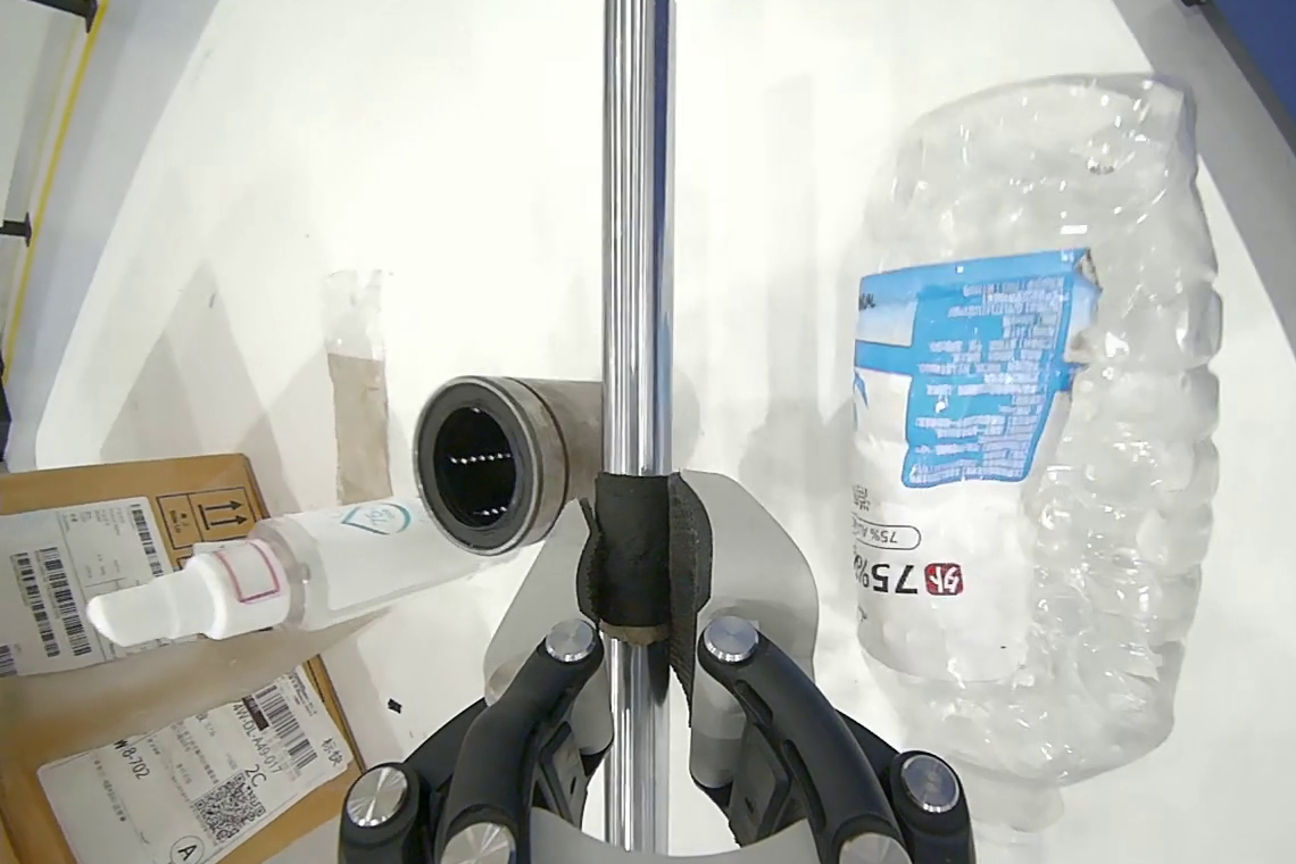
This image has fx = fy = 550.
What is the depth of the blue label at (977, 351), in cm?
10.5
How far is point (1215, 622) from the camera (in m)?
0.13
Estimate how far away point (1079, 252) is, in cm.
9.0
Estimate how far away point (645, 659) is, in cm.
12.3
